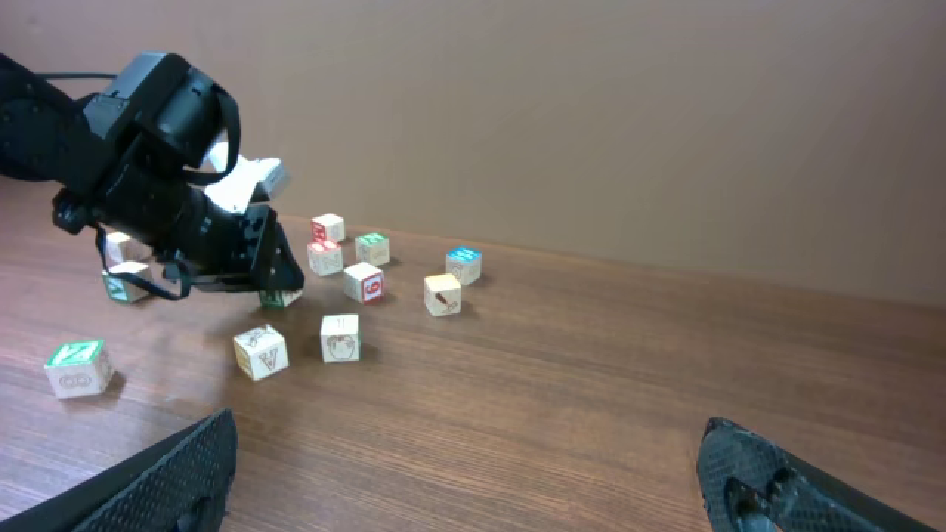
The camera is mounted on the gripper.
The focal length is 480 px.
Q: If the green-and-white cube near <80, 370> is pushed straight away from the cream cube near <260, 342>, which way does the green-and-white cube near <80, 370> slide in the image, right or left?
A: Left.
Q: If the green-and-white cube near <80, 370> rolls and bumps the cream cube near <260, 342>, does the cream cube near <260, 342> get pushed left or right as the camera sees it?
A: Right.
